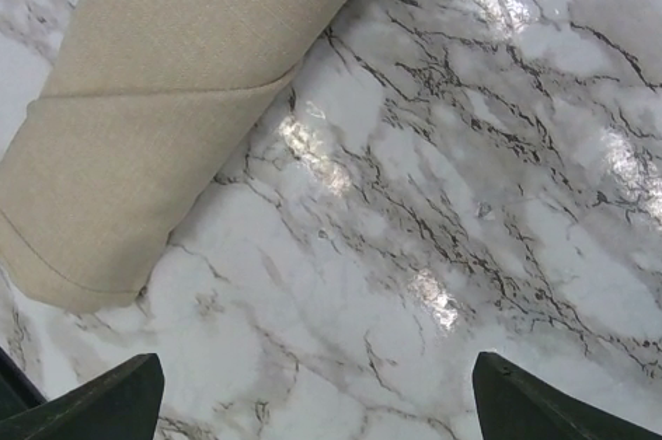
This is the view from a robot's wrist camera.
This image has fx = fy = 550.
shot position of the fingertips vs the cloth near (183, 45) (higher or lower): Lower.
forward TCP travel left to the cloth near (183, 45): 128 millimeters.
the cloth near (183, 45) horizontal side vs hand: Left.
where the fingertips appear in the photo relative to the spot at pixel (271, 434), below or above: Above.
